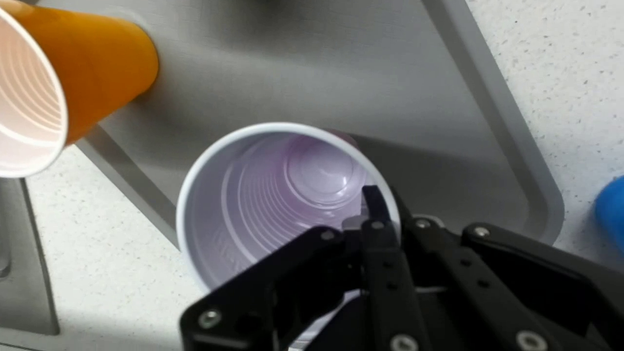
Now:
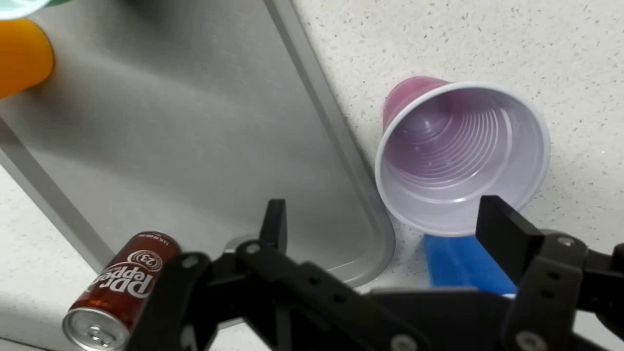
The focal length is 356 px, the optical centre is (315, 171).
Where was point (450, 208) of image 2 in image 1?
out of view
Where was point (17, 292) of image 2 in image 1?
[135, 318]
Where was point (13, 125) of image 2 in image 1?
[121, 140]
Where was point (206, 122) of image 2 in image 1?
[327, 104]
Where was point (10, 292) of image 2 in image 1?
[128, 318]
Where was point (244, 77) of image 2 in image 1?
[369, 42]
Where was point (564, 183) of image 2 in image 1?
out of view
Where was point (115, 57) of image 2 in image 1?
[223, 46]
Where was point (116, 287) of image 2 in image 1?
hidden
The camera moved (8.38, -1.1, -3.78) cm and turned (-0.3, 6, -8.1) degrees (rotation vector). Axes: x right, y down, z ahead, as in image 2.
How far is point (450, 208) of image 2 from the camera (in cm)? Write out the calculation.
Same point in image 1: out of view, so can't triangulate
Estimated depth ≈ 22.9 cm
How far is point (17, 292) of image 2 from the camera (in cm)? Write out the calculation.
Same point in image 1: (135, 318)
Lens distortion: small
Without the rotation = (135, 318) rotated by (0.3, -6, 8.1) degrees = (65, 294)
Parallax in x = 65 - 17 = 48 px
Pixels from centre = 65 - 315 = -250 px
Depth = (focal length · move right - pixels from centre · move ahead) / parallax = (356 · 8.38 - (-250) · (-3.78)) / 48 = (2983.28 - 945) / 48 = 2038.28 / 48 = 42.5 cm
